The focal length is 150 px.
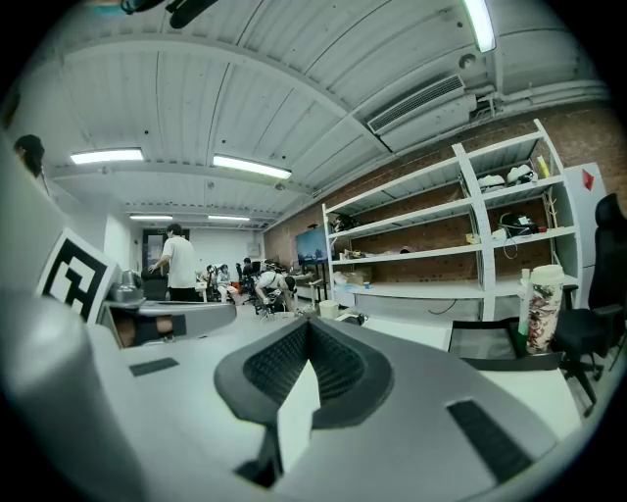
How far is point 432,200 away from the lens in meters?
1.63

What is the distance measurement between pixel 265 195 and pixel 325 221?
2.11m

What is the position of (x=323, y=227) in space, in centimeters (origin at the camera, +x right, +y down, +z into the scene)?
(21.5, -36.3, 272.6)

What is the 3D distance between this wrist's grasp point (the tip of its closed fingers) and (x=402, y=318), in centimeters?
220.5

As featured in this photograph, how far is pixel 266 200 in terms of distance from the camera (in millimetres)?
3940

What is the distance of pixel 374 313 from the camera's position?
2.06 meters

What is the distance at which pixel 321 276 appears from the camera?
321.0cm

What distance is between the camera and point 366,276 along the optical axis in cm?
215.5

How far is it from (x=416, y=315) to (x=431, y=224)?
4.101 feet

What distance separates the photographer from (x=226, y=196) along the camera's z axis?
336.8 centimetres

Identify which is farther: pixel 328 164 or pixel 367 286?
pixel 328 164

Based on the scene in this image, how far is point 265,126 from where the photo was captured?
63.56 inches

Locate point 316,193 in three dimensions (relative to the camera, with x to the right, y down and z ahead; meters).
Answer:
(0.109, -1.252, 3.322)

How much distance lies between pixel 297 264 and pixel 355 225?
2.11 m

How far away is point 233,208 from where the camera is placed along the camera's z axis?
13.572ft

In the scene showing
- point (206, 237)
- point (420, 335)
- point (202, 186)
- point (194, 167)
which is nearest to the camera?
point (420, 335)

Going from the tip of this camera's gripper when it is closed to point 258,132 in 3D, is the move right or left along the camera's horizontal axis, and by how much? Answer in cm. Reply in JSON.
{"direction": "left", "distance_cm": 74.7}

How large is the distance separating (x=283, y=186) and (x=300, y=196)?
1324 millimetres

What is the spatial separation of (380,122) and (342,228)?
151.5cm

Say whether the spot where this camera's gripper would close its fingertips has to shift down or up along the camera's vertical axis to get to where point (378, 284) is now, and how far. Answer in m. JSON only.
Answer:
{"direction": "down", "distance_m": 0.506}

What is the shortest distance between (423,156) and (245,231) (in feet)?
19.21

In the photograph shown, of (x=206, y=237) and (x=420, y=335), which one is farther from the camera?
(x=206, y=237)

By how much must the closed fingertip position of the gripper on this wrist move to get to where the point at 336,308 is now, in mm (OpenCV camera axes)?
(364, 844, 1963)

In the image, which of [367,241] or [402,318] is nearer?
[402,318]

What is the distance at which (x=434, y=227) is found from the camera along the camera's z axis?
1638mm

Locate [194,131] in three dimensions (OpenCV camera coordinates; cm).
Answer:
(-158.8, -156.0, 136.4)

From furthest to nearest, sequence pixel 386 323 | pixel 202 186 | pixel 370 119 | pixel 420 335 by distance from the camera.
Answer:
pixel 202 186, pixel 370 119, pixel 386 323, pixel 420 335
